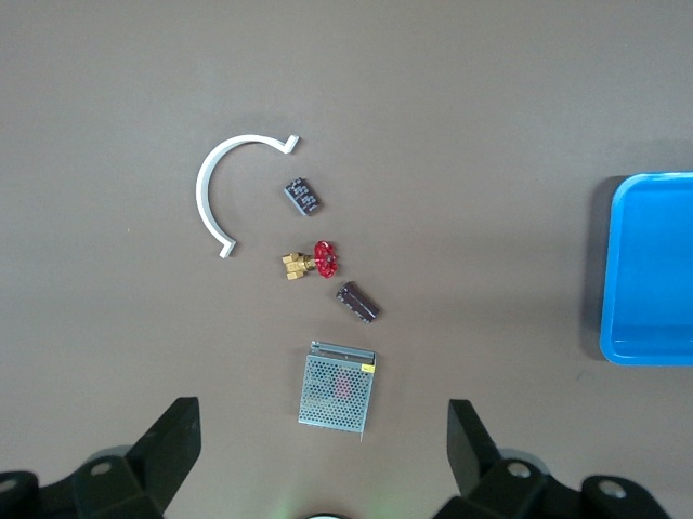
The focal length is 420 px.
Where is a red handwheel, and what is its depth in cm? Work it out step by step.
Position in the image: (323, 253)
Edges: (325, 241), (325, 277)
Apparent span = 277 − 241 = 36 px
Real span ≈ 4.9 cm
Distance from the camera = focal length × real span ÷ apparent span = 420 × 4.9 ÷ 36 = 57.2 cm
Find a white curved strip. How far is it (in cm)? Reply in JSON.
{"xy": [214, 156], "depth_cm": 57.4}
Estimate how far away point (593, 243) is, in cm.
58.4
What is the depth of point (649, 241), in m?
0.58
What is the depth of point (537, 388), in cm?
62.8
